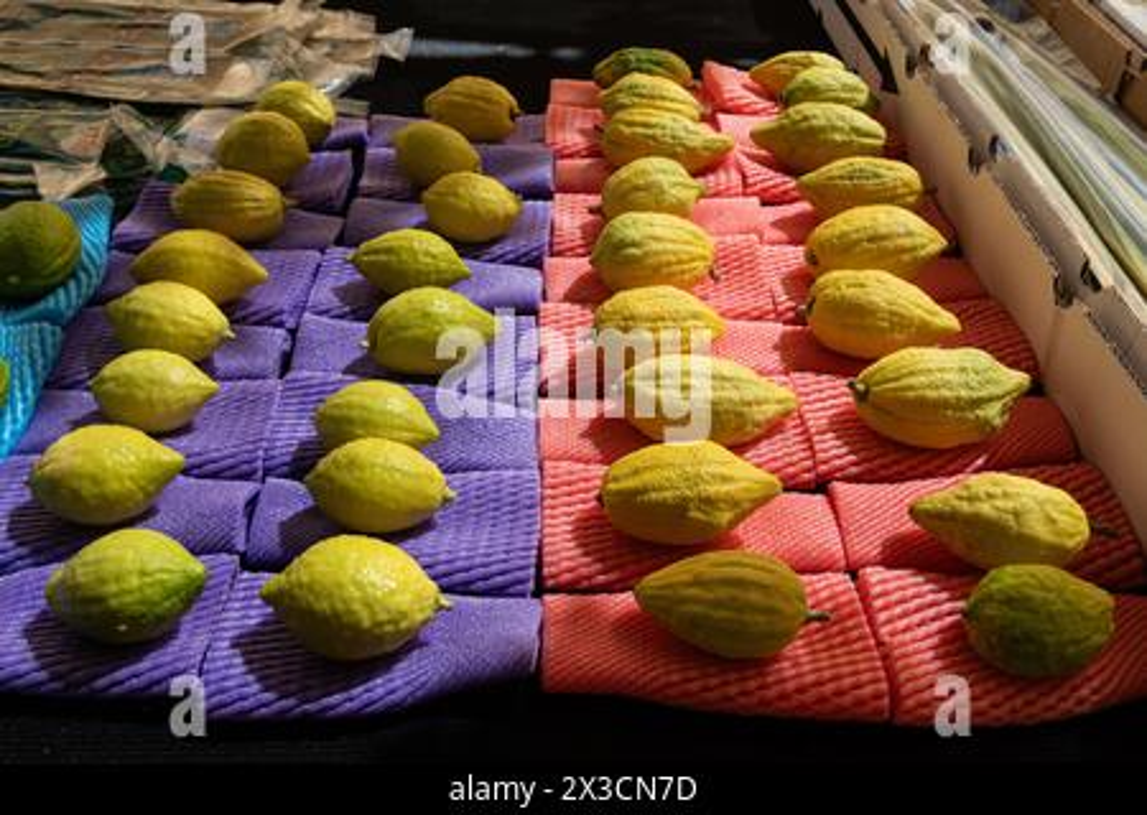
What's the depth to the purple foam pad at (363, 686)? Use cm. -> Approximately 92.1cm
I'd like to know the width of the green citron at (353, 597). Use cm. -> Approximately 6.6cm
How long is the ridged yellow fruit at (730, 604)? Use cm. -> Approximately 10.4cm
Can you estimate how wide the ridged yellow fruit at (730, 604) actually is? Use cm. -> Approximately 5.6cm
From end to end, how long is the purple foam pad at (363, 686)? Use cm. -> Approximately 17.7cm
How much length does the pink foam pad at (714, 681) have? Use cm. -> Approximately 18.2cm
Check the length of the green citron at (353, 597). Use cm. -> Approximately 10.0cm
